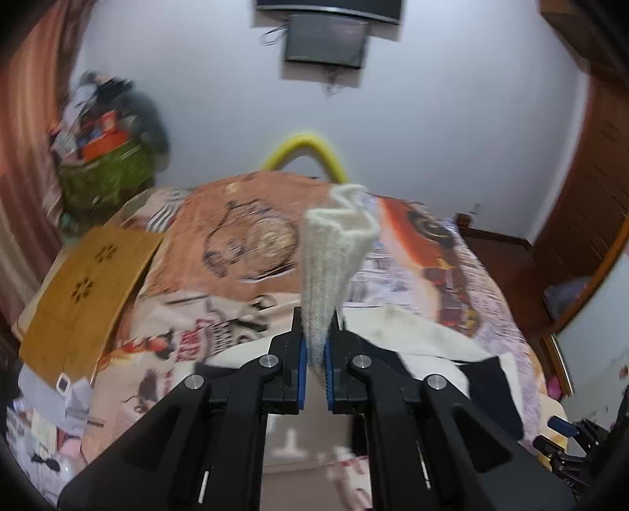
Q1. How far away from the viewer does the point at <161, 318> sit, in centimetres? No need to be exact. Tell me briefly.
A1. Looking through the camera, the point at <161, 318> is about 35 cm away.

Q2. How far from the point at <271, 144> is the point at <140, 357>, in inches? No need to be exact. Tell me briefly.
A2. A string stretched from the point at <140, 357> to the point at <271, 144> would measure 49 in.

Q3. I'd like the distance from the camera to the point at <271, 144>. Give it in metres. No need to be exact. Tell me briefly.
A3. Measured from the camera, the point at <271, 144> is 1.24 m away.

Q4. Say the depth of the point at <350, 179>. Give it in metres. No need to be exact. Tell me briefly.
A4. The camera is separated from the point at <350, 179> by 1.39 m.

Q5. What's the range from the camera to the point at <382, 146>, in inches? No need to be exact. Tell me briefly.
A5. In this image, the depth of the point at <382, 146> is roughly 49 in.

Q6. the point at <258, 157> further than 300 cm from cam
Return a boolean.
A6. false

